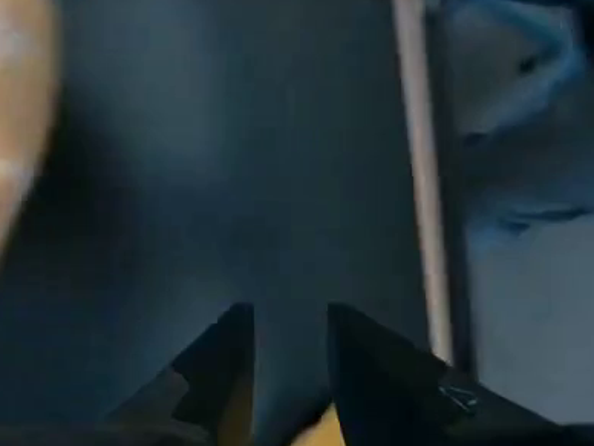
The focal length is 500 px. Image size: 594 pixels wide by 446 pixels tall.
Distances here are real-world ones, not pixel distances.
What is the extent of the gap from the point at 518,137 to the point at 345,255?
13.1 centimetres

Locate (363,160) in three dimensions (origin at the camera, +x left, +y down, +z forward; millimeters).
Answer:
(-37, -36, 291)

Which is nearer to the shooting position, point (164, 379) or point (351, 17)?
point (164, 379)

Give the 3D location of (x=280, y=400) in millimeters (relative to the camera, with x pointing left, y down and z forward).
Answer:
(10, 103, 286)

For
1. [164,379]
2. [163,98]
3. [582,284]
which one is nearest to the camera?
[164,379]

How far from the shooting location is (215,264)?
0.27 metres

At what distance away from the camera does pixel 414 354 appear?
0.08 metres

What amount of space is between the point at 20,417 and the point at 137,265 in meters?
0.10

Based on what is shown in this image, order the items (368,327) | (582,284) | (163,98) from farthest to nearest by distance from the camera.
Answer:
(582,284) → (163,98) → (368,327)

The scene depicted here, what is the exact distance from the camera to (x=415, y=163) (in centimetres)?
30.2

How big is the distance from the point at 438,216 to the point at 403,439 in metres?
0.25

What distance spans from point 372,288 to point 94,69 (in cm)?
19.6

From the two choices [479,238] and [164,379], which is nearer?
[164,379]

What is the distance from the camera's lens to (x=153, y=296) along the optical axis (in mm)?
262

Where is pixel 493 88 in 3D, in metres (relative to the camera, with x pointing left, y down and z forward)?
(-0.116, -0.080, 0.310)

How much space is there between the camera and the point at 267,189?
0.28 m

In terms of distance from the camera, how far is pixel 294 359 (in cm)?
28.7

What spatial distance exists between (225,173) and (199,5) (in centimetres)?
8.9

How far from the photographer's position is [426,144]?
11.96 inches

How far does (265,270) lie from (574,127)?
21.1 centimetres

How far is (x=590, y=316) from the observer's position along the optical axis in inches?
13.94

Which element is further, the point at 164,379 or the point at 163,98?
the point at 163,98

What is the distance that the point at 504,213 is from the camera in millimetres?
324
